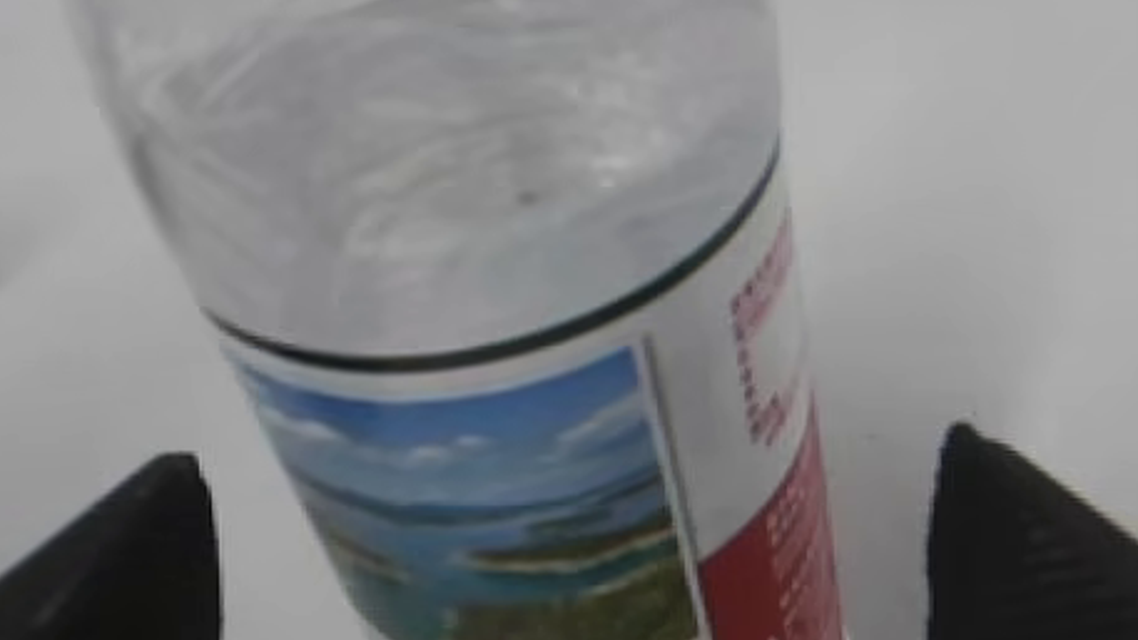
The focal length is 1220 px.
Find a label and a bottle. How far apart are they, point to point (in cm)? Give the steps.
Label: at (573, 529), depth ≈ 11.8 cm
Bottle: at (459, 407), depth ≈ 10.9 cm
Difference in the image plane ≈ 1.6 cm
Depth difference = 11.8 − 10.9 = 0.9 cm
Total distance = √(difference in the image plane² + depth difference²) = √(1.6² + 0.9²) = 1.8 cm
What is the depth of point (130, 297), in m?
0.350
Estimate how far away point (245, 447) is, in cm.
28.9
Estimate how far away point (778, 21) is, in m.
0.394
